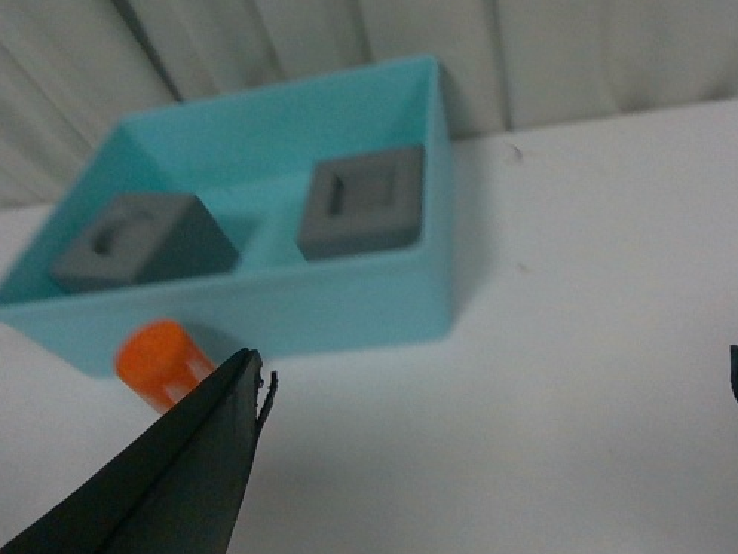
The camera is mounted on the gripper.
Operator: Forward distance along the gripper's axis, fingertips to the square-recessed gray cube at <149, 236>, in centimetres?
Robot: 30.4 centimeters
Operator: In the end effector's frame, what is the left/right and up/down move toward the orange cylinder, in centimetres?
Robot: left by 17.3 centimeters, down by 18.4 centimeters
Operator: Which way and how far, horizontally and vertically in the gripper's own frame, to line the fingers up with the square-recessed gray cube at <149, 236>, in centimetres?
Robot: left by 22.1 centimeters, down by 16.4 centimeters
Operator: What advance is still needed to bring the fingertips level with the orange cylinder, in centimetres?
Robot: 19.0 centimeters
